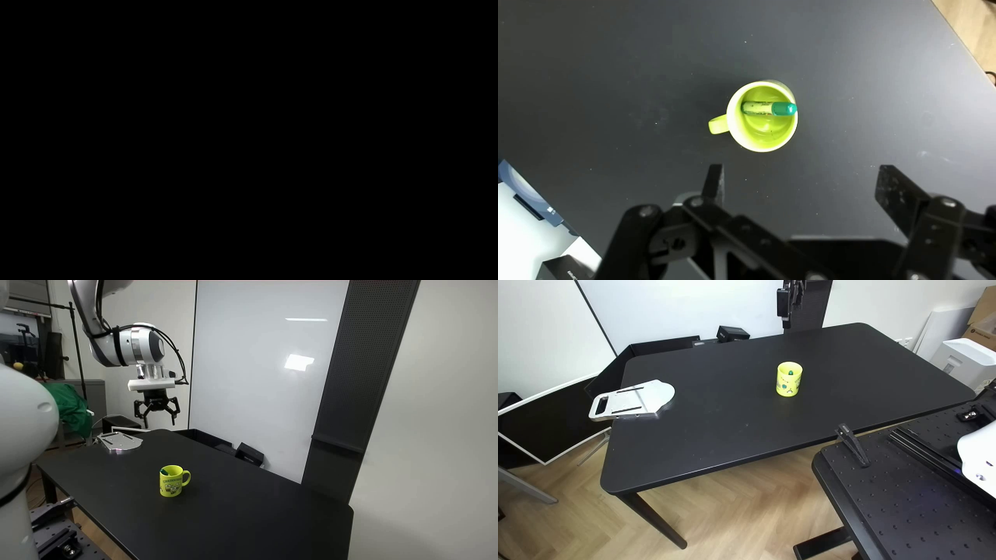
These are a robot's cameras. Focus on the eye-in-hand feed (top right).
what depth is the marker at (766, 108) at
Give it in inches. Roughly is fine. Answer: 14 in
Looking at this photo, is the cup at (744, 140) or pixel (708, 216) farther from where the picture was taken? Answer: the cup at (744, 140)
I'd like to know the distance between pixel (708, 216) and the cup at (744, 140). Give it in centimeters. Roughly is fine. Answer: 26 cm
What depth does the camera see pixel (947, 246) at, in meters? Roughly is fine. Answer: 0.08 m
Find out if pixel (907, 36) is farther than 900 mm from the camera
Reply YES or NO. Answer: NO
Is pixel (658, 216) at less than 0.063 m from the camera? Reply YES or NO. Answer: NO
